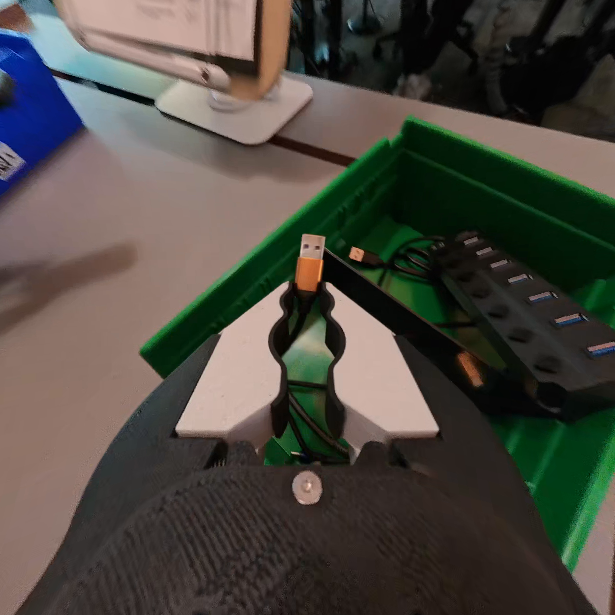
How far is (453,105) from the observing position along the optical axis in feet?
4.958

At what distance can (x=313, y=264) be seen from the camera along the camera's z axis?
5.35 inches

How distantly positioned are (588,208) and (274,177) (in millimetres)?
312

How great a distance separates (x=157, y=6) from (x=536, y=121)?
73.34 inches

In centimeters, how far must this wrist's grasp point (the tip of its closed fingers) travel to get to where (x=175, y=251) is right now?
22.7

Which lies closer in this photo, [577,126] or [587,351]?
[587,351]

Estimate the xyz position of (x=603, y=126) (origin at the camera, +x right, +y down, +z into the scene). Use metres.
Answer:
(1.570, -0.958, 1.366)

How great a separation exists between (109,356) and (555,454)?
1.160 ft

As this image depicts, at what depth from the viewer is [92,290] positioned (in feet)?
0.957

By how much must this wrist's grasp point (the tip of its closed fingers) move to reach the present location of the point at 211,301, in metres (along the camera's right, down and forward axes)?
(-0.063, 0.010, 0.016)

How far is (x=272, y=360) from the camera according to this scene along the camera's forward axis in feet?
0.272

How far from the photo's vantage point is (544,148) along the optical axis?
0.340 meters

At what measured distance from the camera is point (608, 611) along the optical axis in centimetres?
16.9

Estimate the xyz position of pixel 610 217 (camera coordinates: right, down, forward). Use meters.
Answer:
(0.211, -0.062, 0.179)

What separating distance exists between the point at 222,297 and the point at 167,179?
0.940 feet

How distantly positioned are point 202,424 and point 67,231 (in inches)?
15.98

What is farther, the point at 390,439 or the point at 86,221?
the point at 86,221

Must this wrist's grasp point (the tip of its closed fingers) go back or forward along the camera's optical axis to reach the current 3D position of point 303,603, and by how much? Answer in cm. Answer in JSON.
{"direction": "back", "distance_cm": 11.5}

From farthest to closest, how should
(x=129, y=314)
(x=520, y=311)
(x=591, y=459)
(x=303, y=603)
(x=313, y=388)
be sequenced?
(x=129, y=314) > (x=313, y=388) > (x=520, y=311) > (x=591, y=459) > (x=303, y=603)

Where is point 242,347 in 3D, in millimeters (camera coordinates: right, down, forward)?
(-22, 13, 88)

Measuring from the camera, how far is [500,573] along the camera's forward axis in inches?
1.57

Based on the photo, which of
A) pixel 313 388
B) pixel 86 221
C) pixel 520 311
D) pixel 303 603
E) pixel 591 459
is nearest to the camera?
pixel 303 603

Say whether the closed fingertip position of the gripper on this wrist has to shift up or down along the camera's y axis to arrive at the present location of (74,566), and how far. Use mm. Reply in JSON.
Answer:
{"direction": "down", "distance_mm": 58}

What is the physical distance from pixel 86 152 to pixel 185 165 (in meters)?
0.166

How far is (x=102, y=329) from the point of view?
0.272 m

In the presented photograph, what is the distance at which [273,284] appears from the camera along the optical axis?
20.7 centimetres

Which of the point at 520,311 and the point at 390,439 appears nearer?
the point at 390,439
